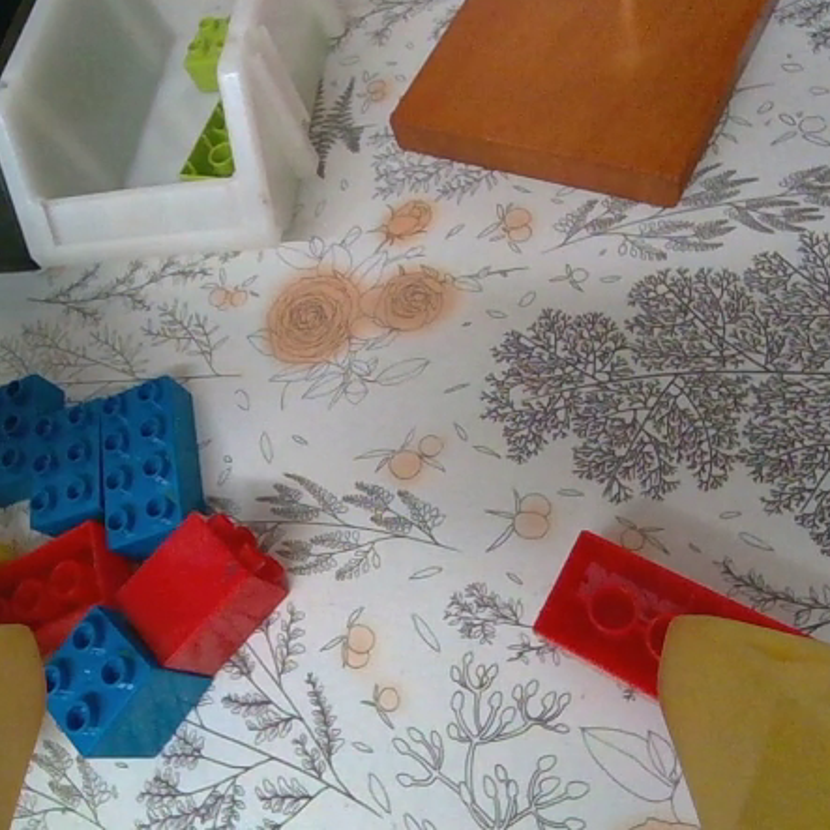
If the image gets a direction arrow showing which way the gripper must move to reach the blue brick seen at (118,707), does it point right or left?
left
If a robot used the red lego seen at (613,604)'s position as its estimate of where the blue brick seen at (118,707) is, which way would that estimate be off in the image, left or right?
right
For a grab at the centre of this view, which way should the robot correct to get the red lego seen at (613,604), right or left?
right
